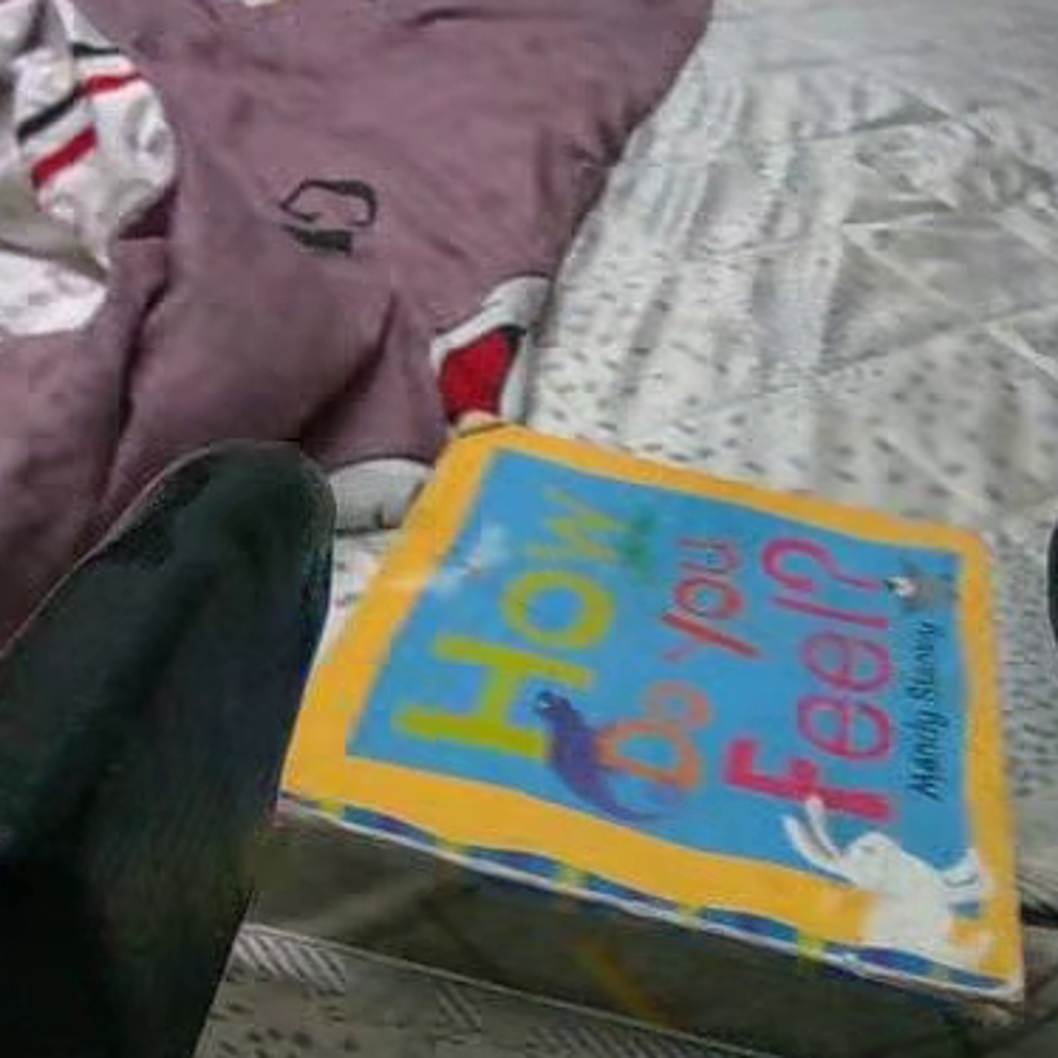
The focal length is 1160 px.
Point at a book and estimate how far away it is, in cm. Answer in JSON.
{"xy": [677, 705], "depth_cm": 31.9}
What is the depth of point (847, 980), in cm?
26.6
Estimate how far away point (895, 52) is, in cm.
80.4
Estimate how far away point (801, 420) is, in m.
0.45
